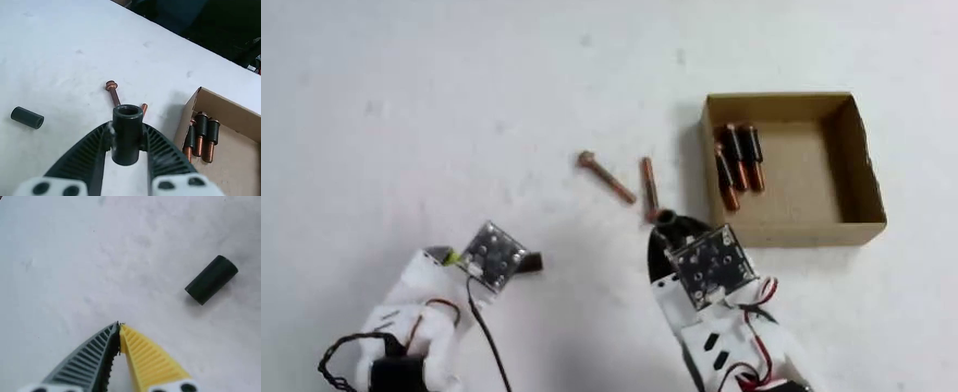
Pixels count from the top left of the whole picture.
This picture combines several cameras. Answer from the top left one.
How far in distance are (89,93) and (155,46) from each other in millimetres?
199

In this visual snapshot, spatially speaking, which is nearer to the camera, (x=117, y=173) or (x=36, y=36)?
(x=117, y=173)

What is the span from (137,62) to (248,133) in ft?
0.745

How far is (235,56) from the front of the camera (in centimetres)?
64.8

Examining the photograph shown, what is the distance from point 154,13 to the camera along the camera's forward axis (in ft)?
1.689

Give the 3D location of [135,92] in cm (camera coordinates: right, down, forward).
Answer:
(0.2, -1.0, 31.2)

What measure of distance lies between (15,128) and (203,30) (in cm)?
58.0

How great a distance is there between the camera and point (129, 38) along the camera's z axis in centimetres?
40.5

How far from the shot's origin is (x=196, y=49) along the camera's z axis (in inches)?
17.24

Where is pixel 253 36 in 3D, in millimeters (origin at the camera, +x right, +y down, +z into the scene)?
(365, -188, 564)

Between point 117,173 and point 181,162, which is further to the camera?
point 117,173

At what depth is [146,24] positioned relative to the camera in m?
0.457

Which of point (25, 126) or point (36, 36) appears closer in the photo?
point (25, 126)

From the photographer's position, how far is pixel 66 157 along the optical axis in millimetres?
92

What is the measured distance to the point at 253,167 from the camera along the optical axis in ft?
0.898

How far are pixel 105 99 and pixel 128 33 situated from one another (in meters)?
0.197

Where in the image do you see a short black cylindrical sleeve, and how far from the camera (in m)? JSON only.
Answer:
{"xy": [127, 140], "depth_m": 0.116}

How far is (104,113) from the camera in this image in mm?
273
